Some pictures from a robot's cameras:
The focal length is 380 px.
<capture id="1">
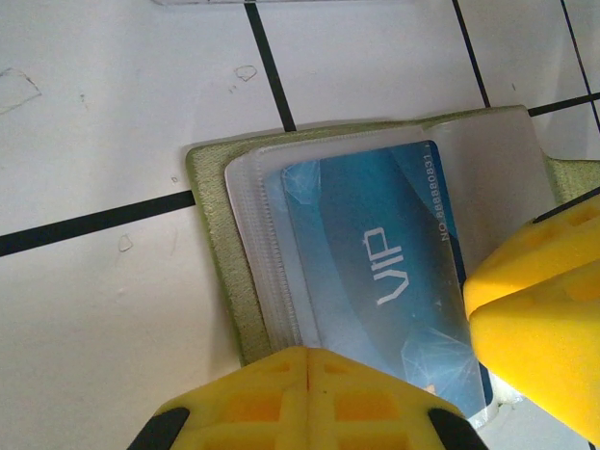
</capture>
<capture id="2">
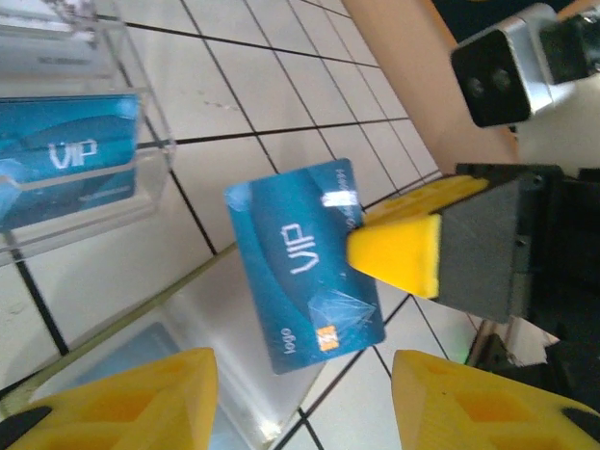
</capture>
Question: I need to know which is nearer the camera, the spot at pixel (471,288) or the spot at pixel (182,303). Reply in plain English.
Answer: The spot at pixel (471,288) is closest.

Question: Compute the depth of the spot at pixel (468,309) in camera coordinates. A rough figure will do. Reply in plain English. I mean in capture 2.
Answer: Roughly 15 cm from the viewpoint.

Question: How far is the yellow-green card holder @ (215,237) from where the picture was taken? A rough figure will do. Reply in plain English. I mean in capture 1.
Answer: It's about 9 cm away.

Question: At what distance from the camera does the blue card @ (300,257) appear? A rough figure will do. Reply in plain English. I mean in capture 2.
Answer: I'd say 16 cm.

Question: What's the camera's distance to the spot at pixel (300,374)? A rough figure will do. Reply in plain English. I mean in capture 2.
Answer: About 24 cm.

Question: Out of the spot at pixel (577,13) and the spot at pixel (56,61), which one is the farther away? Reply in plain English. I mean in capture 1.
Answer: The spot at pixel (577,13), it's more distant.

